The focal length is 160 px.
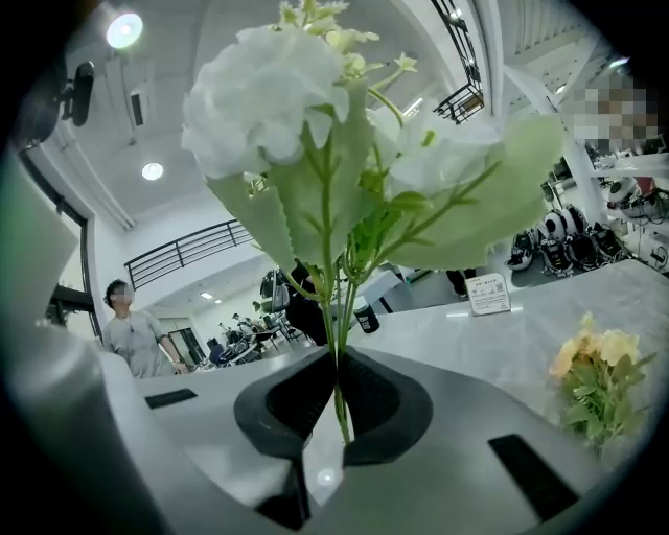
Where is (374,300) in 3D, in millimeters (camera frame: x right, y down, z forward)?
(356, 304, 1511)

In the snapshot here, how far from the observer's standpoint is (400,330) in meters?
0.565

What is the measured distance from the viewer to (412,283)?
3.125m

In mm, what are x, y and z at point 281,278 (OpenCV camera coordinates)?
(-477, 76, 1282)

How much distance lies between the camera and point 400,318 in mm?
657

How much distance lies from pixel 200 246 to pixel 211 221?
2.323ft

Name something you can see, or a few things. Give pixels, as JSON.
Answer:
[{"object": "blooms", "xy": [274, 97]}, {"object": "yellow flower sprig", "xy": [596, 368]}]

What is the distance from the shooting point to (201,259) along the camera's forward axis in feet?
10.746

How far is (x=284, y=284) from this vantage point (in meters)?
1.278

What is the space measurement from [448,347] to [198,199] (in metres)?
5.169

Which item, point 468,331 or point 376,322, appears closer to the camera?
point 468,331

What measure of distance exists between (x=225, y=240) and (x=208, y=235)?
18.10 inches

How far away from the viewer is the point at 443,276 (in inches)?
100.11

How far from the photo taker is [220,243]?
3.547m

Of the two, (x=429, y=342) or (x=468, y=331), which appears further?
(x=429, y=342)

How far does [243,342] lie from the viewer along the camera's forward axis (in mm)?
1717

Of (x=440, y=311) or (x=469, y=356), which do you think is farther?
(x=440, y=311)

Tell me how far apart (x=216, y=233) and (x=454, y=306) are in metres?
4.834
